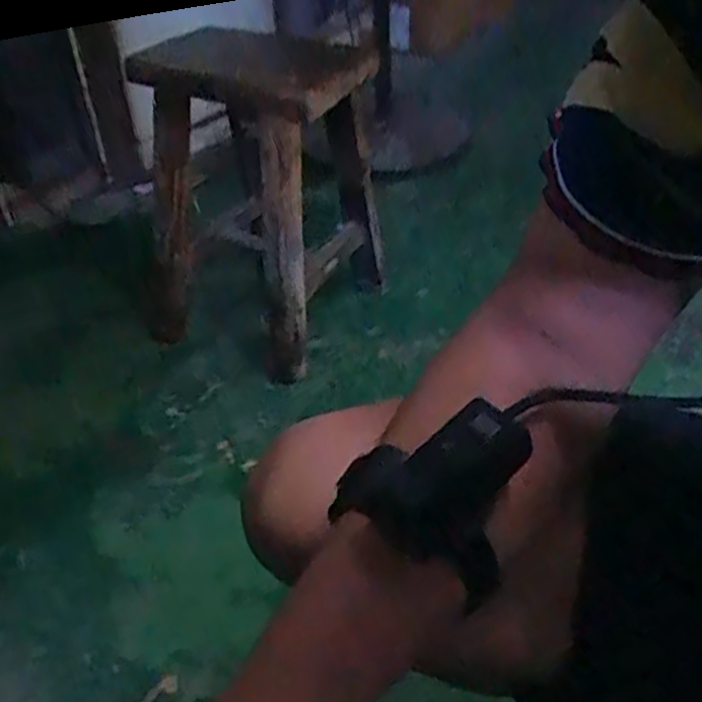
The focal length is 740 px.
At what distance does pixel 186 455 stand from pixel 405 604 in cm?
76.4

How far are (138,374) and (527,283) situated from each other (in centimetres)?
88.2

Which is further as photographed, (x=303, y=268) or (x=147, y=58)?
(x=303, y=268)

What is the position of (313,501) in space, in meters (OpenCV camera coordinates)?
(-0.020, 0.081, 0.399)

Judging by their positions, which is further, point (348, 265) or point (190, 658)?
point (348, 265)

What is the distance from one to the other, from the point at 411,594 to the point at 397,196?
1.276m

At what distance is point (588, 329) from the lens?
1.171 feet

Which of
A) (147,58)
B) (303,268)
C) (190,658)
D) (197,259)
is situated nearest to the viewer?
(190,658)

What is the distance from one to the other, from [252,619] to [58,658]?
211 mm

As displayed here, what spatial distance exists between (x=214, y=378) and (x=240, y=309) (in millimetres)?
153

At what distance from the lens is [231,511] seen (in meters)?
0.941

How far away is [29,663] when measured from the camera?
0.809m

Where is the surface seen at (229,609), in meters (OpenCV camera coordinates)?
(-0.137, 0.291, 0.837)

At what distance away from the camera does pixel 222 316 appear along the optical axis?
122.9 centimetres

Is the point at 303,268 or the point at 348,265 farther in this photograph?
the point at 348,265

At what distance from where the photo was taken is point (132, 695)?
758 millimetres

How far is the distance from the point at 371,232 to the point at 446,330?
20.4 centimetres

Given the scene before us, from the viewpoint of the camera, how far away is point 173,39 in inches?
38.19

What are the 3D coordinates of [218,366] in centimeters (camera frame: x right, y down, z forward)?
(-21.5, 2.6, 120.6)

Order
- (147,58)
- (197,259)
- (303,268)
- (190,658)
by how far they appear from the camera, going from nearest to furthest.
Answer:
1. (190,658)
2. (147,58)
3. (303,268)
4. (197,259)

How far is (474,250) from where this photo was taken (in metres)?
1.406

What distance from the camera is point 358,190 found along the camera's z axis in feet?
3.835

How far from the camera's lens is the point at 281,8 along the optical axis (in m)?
1.706
